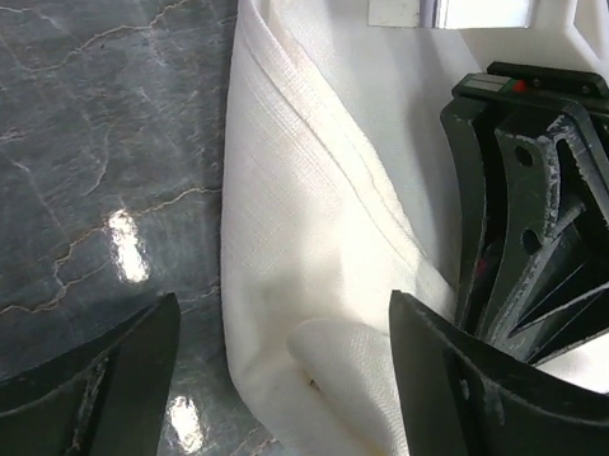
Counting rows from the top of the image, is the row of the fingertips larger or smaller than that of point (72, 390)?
Smaller.
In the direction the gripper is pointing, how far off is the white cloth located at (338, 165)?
Approximately 0.047 metres.
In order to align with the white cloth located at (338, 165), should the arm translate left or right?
Right.
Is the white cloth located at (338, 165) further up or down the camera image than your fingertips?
Up.
